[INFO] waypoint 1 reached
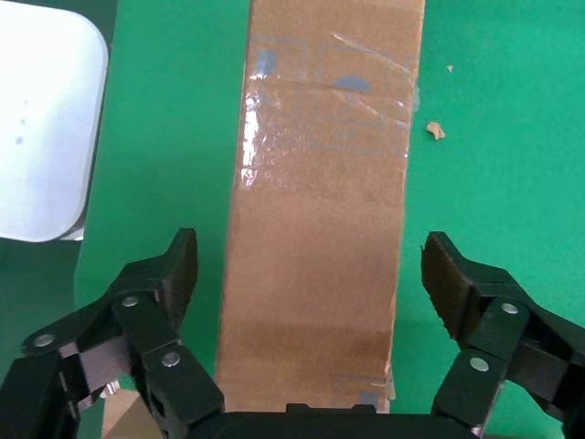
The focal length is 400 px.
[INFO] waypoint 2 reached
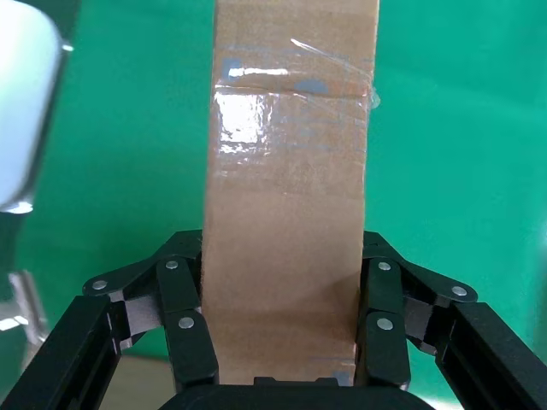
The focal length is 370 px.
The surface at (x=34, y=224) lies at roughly 39.6 centimetres from the camera.
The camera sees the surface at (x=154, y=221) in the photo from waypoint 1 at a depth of 37.1 centimetres.
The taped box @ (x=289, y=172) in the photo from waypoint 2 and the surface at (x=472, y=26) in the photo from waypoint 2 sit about 48.7 centimetres from each other.
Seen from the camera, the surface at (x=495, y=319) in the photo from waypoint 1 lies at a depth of 10.2 centimetres.
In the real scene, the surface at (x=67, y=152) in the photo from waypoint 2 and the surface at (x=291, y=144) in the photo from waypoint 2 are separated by 37.8 centimetres, point to point.
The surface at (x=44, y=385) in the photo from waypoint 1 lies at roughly 7.8 centimetres from the camera.
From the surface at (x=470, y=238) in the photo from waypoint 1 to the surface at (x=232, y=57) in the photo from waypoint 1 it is 27.7 centimetres.
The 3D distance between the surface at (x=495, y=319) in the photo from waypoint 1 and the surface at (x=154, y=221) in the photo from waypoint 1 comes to 32.5 centimetres.
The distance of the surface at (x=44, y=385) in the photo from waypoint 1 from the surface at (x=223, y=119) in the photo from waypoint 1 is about 31.9 centimetres.
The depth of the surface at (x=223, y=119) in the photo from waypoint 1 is 37.1 centimetres.
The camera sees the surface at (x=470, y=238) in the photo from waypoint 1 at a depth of 36.6 centimetres.
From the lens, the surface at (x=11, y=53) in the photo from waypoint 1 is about 39.7 centimetres away.
